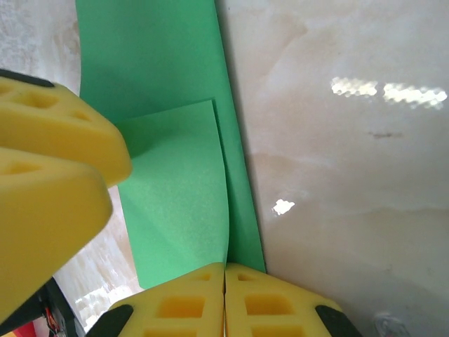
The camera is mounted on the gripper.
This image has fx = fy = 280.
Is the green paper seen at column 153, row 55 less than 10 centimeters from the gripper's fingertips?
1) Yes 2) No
1)
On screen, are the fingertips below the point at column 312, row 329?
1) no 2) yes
1)
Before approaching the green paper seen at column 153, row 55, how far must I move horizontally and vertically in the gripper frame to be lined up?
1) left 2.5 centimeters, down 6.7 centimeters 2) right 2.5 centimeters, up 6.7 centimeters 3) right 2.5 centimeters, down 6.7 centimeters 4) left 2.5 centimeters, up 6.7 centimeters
4)
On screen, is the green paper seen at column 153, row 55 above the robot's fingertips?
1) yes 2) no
1)
